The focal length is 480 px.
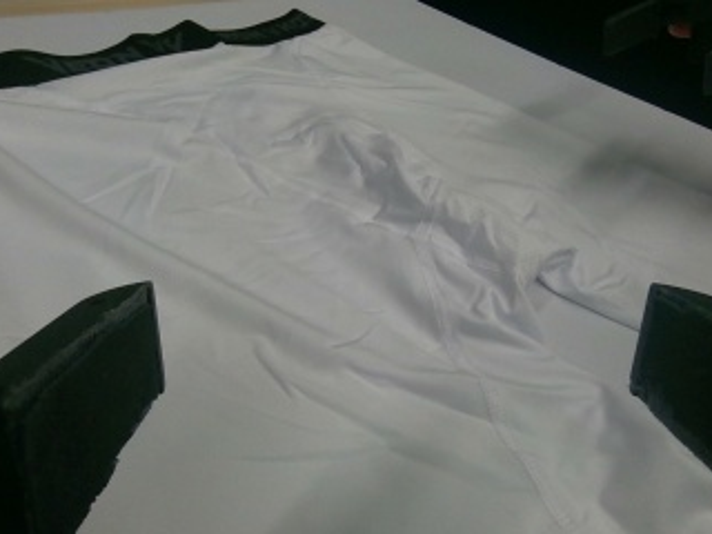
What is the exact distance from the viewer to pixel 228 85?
32.3 centimetres

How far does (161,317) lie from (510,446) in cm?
13.7

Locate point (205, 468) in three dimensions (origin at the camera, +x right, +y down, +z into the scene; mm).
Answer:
(-45, 61, 145)

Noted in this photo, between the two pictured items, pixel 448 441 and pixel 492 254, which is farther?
pixel 492 254

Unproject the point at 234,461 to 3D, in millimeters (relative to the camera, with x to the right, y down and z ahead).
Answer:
(-37, 60, 148)

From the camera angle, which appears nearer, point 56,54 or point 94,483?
point 94,483

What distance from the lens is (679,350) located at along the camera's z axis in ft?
0.252

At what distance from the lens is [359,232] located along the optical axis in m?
0.242

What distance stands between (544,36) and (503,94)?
213 mm

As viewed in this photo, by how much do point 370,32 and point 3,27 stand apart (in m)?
0.309

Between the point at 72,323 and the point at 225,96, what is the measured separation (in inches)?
10.82

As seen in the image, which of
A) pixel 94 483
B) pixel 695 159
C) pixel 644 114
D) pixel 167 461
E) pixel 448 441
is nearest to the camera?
pixel 94 483

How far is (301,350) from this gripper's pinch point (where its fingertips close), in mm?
81

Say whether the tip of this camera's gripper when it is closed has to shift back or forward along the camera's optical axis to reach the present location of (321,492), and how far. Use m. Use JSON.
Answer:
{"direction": "forward", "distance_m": 0.034}

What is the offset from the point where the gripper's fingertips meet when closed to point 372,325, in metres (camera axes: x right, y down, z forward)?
(-0.002, 0.017, 0.087)

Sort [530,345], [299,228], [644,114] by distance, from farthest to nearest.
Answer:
[644,114]
[299,228]
[530,345]

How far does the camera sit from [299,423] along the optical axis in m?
0.162

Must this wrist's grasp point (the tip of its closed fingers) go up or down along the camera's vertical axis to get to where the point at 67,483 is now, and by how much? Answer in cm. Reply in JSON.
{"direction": "down", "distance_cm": 2.1}

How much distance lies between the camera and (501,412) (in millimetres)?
182

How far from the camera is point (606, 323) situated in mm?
238

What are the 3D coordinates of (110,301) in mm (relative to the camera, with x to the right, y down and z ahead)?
(-38, 5, 75)

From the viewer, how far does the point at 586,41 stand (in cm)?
57.1

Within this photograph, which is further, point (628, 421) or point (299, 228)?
point (299, 228)

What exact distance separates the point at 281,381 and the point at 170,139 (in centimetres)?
16.4

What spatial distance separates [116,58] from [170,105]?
0.207ft

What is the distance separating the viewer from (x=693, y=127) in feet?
1.602

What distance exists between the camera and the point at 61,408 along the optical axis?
0.060 meters
